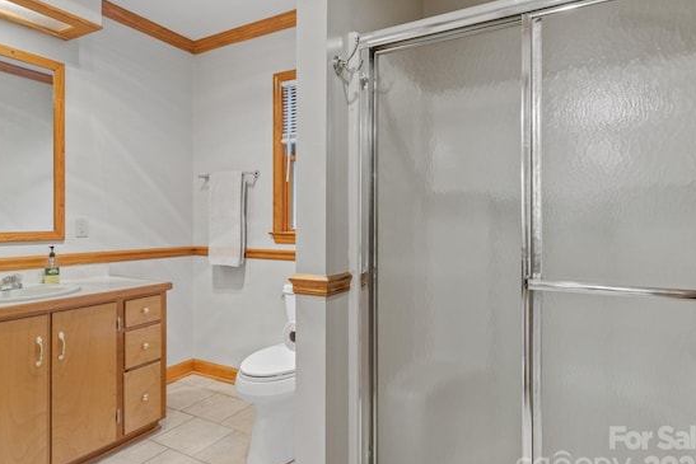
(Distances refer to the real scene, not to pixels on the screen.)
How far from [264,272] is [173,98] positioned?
142 cm

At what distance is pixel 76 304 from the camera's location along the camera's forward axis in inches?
75.5

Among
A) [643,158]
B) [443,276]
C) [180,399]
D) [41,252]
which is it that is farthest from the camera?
[180,399]

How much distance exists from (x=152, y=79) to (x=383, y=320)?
2336 mm

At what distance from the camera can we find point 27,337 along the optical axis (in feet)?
5.70

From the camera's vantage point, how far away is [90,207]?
2505 mm

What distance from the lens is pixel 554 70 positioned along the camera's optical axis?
1442mm

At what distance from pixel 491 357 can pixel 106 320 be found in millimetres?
1768

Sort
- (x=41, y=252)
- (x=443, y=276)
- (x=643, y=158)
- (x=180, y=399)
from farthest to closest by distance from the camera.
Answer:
1. (x=180, y=399)
2. (x=41, y=252)
3. (x=443, y=276)
4. (x=643, y=158)

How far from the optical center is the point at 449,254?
5.39 ft

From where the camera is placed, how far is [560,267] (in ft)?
4.83

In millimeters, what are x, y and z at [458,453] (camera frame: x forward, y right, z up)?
(1649, 418, -840)

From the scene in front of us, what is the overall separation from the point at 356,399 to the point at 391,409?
157 mm

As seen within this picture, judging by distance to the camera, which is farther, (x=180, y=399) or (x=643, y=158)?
(x=180, y=399)

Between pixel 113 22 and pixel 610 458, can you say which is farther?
pixel 113 22

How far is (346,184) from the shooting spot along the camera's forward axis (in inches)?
64.6

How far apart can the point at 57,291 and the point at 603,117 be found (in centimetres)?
235

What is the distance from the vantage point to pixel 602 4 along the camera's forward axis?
53.9 inches

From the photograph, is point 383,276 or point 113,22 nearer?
point 383,276

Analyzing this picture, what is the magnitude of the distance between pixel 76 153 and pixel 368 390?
210 centimetres

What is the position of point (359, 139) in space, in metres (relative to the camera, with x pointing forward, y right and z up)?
(1.66, 0.04, 0.36)

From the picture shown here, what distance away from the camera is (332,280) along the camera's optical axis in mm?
1503

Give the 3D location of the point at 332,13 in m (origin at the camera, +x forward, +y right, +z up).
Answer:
(1.49, -0.05, 0.76)
